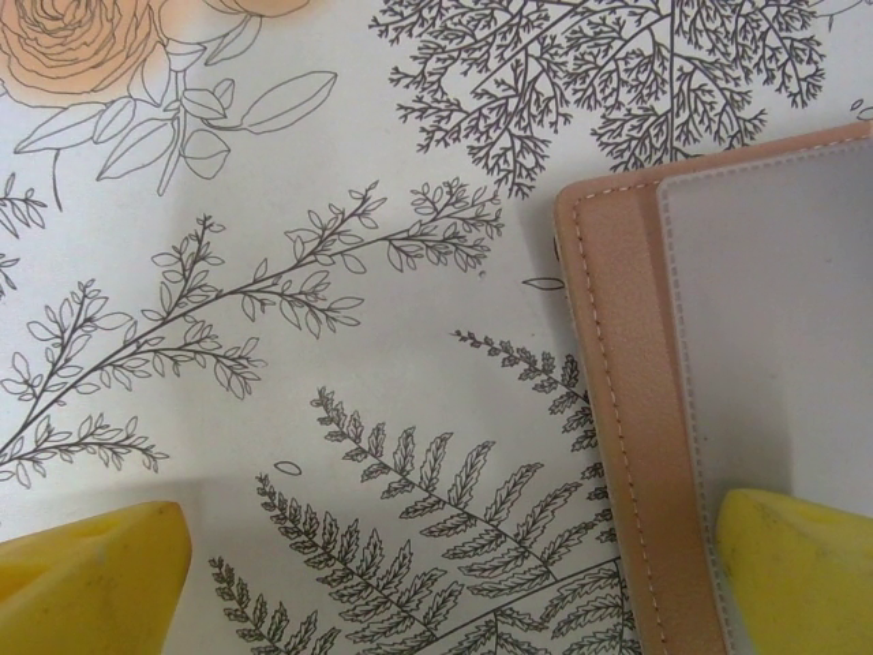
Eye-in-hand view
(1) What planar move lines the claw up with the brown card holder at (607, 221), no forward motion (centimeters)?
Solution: Right 2.7cm / up 4.8cm.
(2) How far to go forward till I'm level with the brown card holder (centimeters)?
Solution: Roughly 2.3cm.
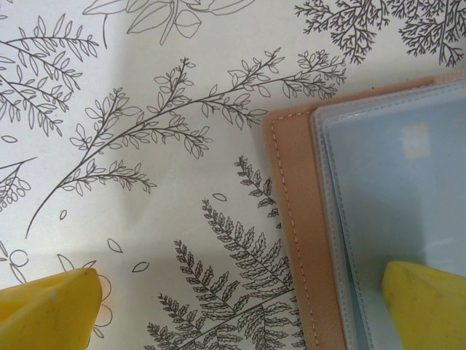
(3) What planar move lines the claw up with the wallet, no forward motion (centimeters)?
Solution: Right 4.0cm / up 3.6cm.
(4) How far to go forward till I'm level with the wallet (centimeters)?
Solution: Roughly 1.3cm.
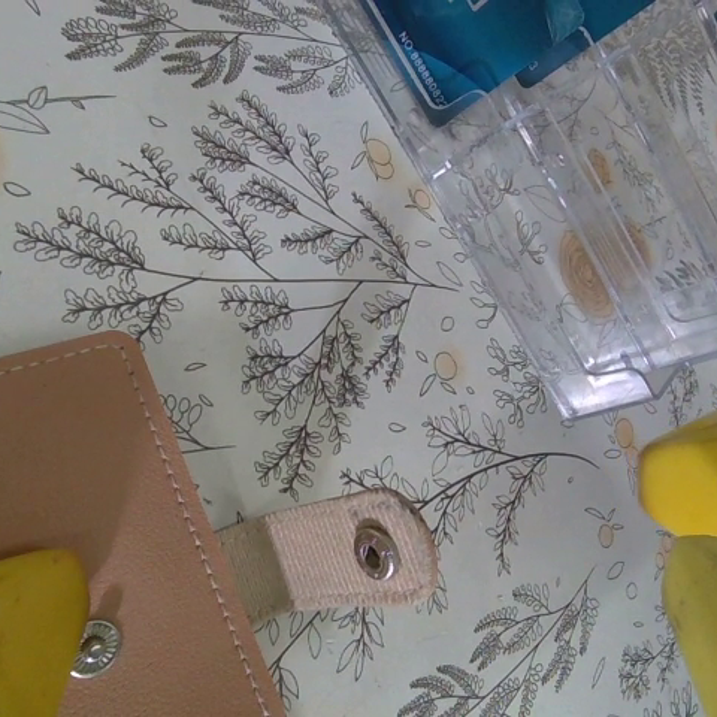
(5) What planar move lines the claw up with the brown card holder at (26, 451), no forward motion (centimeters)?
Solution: Left 5.9cm / up 1.5cm.
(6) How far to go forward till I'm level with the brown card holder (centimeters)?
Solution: Roughly 1.2cm.
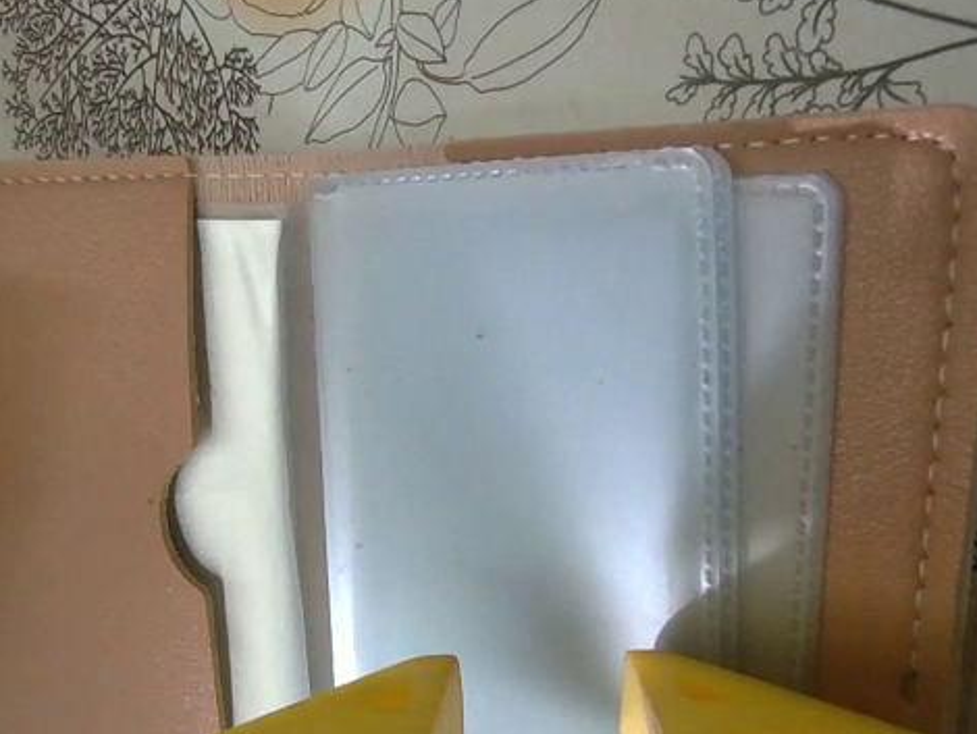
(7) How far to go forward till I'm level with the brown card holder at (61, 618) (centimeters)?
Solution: Roughly 3.5cm.
